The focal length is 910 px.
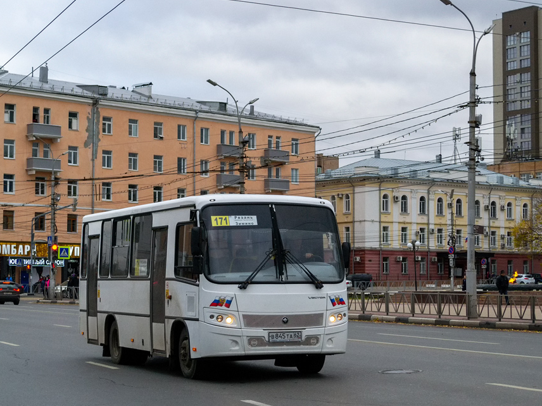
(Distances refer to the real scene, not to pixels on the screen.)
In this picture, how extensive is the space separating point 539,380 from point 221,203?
522cm

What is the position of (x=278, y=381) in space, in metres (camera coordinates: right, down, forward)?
(0.11, 2.60, 13.24)

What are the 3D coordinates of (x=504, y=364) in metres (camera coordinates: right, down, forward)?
(3.92, 2.72, 15.29)

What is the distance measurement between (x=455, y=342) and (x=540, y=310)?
25.4 feet

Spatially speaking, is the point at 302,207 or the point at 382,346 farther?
the point at 382,346

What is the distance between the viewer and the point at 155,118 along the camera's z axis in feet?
256

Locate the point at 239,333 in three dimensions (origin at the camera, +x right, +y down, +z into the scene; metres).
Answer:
(-0.44, 1.85, 12.86)

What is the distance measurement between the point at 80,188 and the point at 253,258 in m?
62.7

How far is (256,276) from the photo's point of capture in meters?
13.1

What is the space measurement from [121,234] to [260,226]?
3.80m

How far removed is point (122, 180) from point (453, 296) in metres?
47.4

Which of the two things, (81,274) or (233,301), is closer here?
(233,301)

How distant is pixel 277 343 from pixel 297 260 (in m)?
1.29

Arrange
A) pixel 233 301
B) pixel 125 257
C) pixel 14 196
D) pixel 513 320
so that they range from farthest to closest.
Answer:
pixel 14 196, pixel 513 320, pixel 125 257, pixel 233 301

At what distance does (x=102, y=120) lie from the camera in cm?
7516

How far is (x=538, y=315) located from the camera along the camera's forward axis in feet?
91.7

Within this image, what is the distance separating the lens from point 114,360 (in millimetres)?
16500

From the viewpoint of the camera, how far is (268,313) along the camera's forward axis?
12.9 metres

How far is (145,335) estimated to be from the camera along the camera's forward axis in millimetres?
15027

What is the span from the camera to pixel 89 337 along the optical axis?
17.8 m

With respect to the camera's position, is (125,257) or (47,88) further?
(47,88)

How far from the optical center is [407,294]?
3436 centimetres

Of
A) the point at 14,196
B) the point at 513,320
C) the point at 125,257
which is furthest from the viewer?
the point at 14,196
